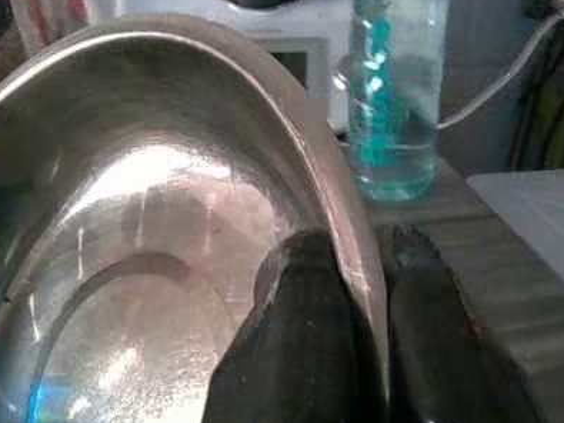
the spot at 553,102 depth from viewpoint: 69 cm.
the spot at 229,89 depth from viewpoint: 11 cm.
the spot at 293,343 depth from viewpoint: 6 cm.
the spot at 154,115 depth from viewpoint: 15 cm.
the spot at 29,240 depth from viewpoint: 18 cm.
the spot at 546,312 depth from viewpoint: 27 cm.
